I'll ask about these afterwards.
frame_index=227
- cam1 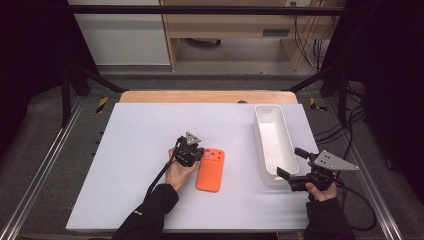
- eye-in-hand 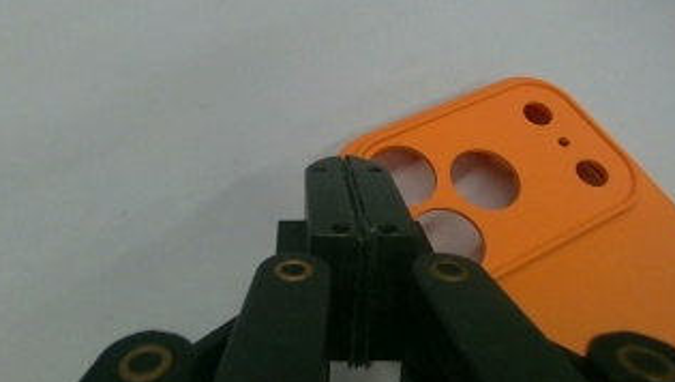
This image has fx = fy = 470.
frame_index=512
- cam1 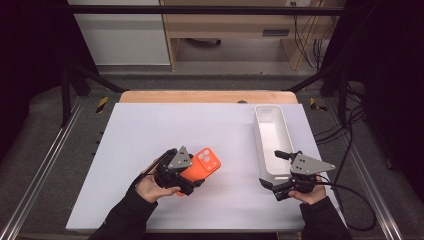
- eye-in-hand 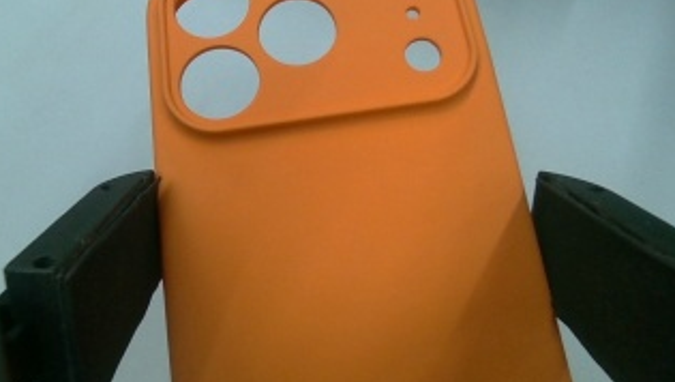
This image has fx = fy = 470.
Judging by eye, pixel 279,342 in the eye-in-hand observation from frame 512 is 3.2 in from the camera.
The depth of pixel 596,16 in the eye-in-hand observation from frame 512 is 9.9 in.
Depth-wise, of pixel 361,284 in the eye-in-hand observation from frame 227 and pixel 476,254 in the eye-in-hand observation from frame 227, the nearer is pixel 361,284 in the eye-in-hand observation from frame 227.
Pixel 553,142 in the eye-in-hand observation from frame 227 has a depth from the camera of 4.3 in.
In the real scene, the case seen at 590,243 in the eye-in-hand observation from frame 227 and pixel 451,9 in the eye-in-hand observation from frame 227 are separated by 3.9 in, point to point.
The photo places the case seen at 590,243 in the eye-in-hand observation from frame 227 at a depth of 3.9 in.
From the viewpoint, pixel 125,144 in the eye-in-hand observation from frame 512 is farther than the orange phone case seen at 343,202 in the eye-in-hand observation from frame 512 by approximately 5.6 in.
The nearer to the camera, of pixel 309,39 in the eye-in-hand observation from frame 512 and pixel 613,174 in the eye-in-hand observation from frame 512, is pixel 613,174 in the eye-in-hand observation from frame 512.
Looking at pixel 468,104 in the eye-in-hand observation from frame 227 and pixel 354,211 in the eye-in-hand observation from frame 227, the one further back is pixel 468,104 in the eye-in-hand observation from frame 227.
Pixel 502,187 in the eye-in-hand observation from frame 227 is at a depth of 4.3 in.
